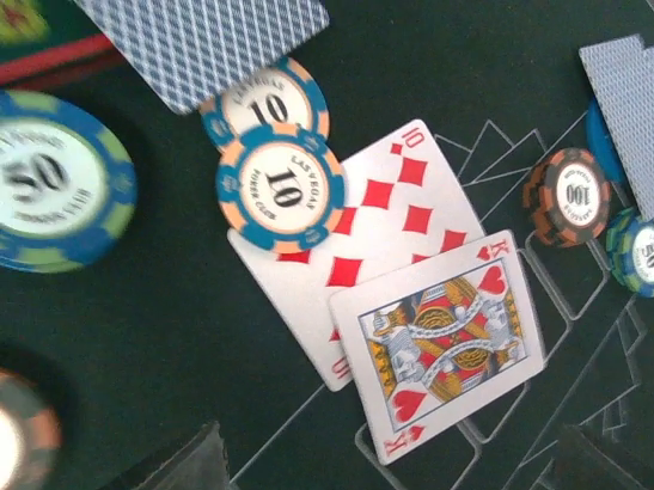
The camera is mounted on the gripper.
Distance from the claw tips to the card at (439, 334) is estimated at 81 mm.
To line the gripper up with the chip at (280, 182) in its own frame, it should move 34 mm left and 38 mm up.
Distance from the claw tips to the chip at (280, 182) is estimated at 87 mm.
